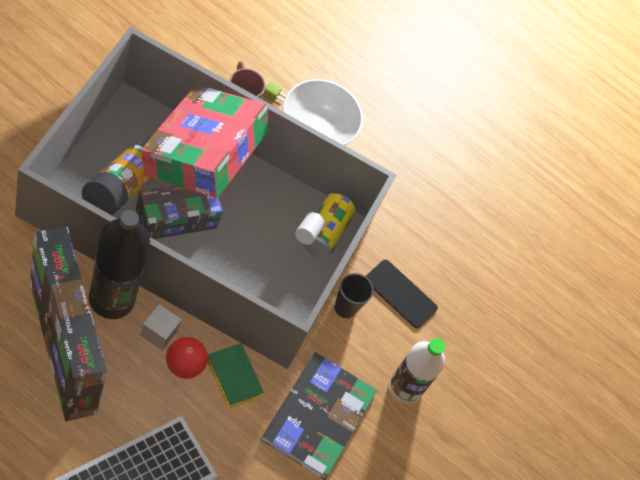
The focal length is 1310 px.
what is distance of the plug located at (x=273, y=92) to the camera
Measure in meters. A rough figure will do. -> ~2.8 m.
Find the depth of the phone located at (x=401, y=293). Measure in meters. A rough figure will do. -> ~2.6 m.
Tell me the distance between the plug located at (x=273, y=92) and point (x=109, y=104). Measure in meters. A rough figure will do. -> ~0.3 m.
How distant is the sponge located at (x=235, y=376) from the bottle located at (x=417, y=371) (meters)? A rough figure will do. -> ~0.3 m.
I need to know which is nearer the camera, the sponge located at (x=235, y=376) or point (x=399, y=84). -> The sponge located at (x=235, y=376).
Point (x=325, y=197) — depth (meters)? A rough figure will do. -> ~2.7 m.
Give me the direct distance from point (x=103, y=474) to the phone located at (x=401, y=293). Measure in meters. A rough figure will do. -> ~0.7 m.
